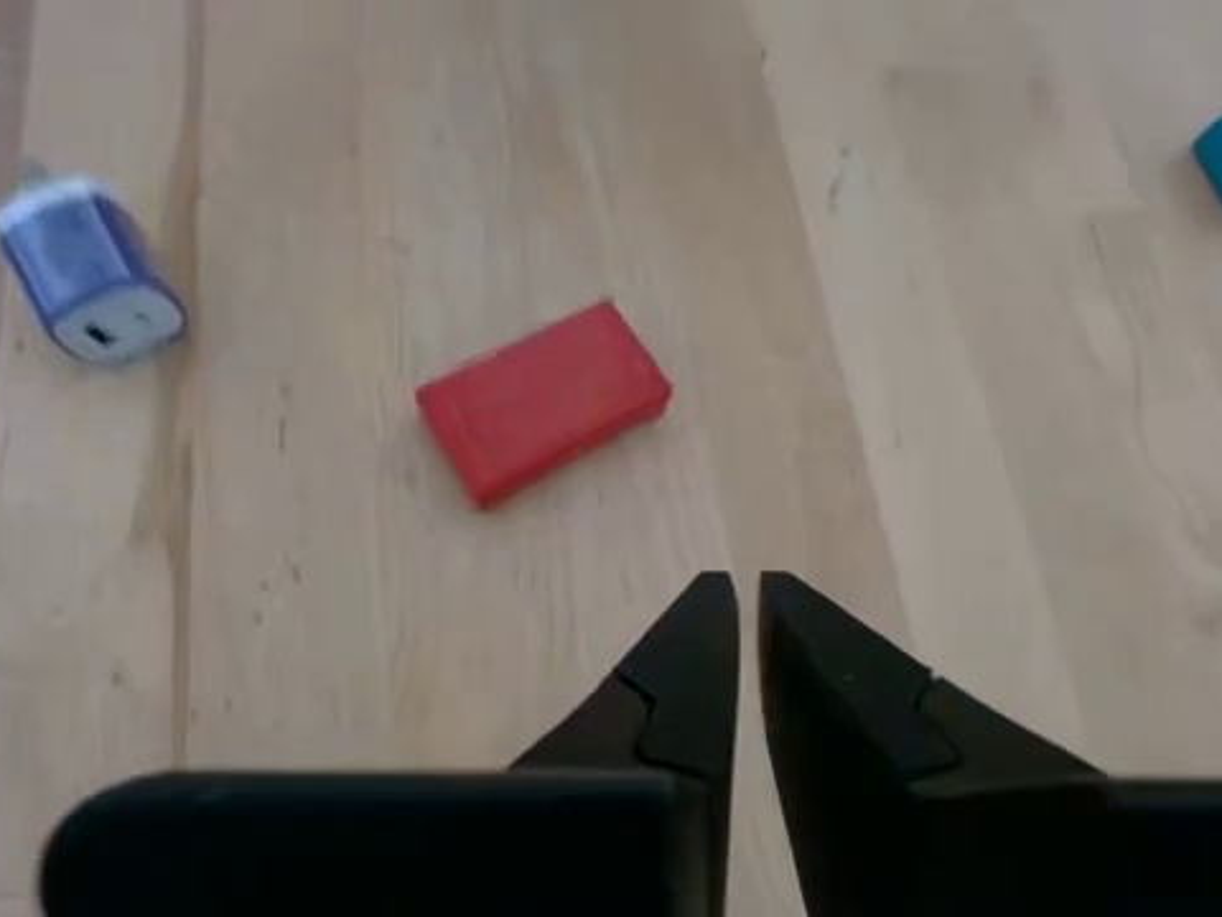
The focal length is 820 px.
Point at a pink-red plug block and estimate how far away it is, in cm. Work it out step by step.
Pixel: (543, 398)
Opposite edges: (445, 452), (640, 347)
Size in pixels = sqrt((640 - 445)**2 + (452 - 347)**2) = 221 px
Physical size ~ 6.1 cm
Depth = focal length * physical size / size in pixels = 820 * 6.1 / 221 = 22.6 cm
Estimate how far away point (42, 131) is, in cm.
23.9
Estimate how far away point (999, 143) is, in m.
0.309
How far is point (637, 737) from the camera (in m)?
0.062
